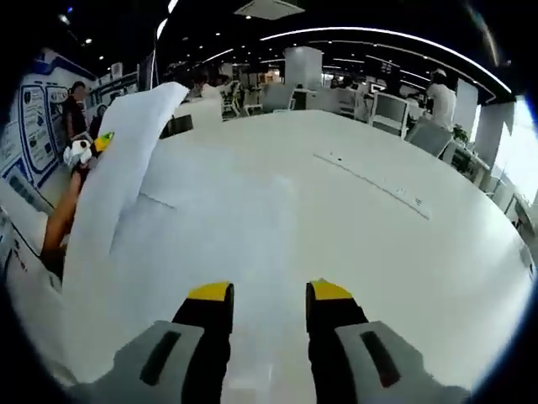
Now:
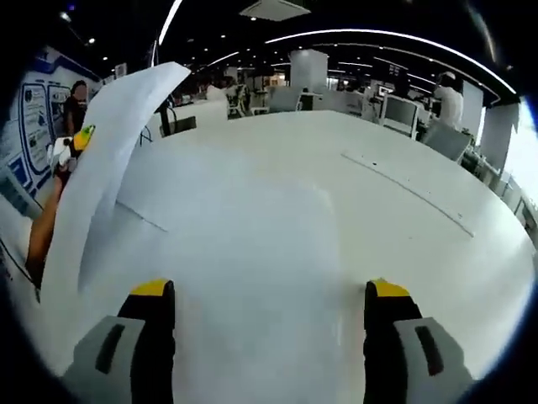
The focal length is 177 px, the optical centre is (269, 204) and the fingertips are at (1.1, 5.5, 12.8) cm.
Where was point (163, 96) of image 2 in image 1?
[170, 113]
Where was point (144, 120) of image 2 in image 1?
[157, 134]
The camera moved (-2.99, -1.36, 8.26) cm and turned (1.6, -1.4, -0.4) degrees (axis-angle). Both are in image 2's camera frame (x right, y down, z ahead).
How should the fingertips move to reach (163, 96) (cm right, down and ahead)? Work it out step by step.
Match in image 1: (170, 113)
Lens distortion: too large to triangulate
Depth ≈ 17.6 cm
Right of the camera ≈ -14.4 cm
Down from the camera ≈ -14.7 cm
From the fingertips = (right, down, depth) - fingertips = (-14.4, -14.7, 17.6) - (1.1, 5.5, 12.8) = (-15.5, -20.2, 4.8) cm
Between the fingers? no
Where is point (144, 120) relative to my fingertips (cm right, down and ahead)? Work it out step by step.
Match in image 1: (157, 134)
Lens distortion: too large to triangulate
Depth ≈ 16.1 cm
Right of the camera ≈ -15.6 cm
Down from the camera ≈ -10.4 cm
From the fingertips = (right, down, depth) - fingertips = (-15.6, -10.4, 16.1) - (1.1, 5.5, 12.8) = (-16.7, -15.9, 3.3) cm
Between the fingers? no
